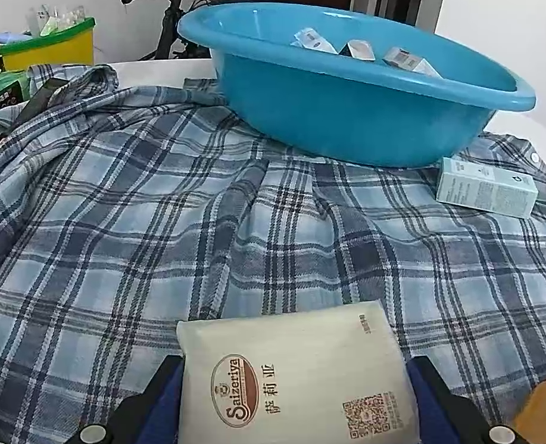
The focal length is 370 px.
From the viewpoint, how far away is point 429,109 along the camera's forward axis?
22.2cm

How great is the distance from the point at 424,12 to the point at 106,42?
1.39m

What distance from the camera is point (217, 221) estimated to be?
0.701 ft

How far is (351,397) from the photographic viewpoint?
101mm

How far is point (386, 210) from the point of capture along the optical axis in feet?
0.84

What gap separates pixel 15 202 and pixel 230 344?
0.20 m

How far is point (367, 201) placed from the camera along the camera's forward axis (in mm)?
264

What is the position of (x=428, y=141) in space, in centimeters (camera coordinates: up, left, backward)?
(6.3, -11.6, -25.5)

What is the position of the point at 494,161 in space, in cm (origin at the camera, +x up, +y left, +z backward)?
(7.1, -23.4, -33.6)

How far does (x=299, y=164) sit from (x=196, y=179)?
0.08 metres

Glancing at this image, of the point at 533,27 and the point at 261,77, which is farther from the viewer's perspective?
the point at 533,27

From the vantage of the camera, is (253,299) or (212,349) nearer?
(212,349)

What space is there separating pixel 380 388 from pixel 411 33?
0.47 metres

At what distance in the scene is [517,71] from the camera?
4.429ft

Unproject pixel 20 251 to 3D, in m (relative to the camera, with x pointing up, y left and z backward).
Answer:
(-0.014, 0.169, -0.202)

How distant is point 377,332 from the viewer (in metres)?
0.12

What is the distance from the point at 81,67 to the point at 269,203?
35.0 centimetres

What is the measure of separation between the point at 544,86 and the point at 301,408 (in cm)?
197.7

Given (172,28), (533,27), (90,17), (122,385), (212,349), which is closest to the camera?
(212,349)

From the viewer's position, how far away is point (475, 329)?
0.18m

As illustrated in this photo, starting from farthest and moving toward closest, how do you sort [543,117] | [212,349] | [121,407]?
[543,117] → [212,349] → [121,407]

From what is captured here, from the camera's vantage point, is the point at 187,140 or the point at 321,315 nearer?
the point at 321,315

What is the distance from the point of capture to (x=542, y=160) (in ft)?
1.19
